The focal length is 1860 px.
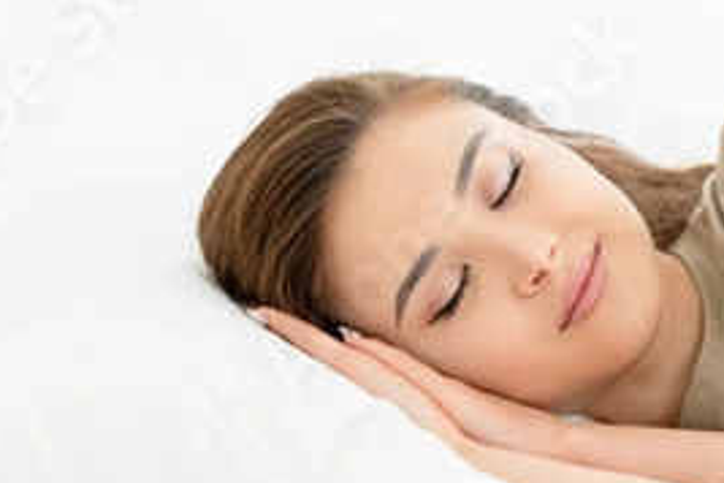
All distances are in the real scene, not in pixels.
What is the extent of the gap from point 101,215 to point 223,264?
18 centimetres

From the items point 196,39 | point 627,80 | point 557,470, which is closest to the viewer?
point 557,470

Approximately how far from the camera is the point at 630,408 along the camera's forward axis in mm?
1348

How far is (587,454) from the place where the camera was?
122cm

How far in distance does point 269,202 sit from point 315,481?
1.17 feet

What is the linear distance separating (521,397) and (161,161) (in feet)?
1.39

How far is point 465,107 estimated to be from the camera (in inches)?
52.7

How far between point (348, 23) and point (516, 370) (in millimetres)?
549

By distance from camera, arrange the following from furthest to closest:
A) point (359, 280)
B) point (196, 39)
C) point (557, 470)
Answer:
point (196, 39), point (359, 280), point (557, 470)

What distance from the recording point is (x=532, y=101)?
1.75m

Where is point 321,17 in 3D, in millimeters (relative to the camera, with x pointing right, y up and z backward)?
(-37, 202, -1686)

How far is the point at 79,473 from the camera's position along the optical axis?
116 cm

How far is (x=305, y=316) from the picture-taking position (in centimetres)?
135

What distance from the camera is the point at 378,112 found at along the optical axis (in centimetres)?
133

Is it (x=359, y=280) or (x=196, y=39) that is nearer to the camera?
(x=359, y=280)

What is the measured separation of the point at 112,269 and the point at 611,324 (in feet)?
1.50

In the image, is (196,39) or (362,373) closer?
(362,373)

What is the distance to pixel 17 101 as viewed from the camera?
1.45 meters

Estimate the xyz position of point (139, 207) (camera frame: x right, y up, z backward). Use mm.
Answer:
(-182, 28, -1546)

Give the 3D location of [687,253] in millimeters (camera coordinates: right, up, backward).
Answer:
(243, -9, -1375)

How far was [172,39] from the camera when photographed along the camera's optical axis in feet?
5.11

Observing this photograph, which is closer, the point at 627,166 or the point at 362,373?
the point at 362,373

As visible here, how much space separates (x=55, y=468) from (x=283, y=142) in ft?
0.96
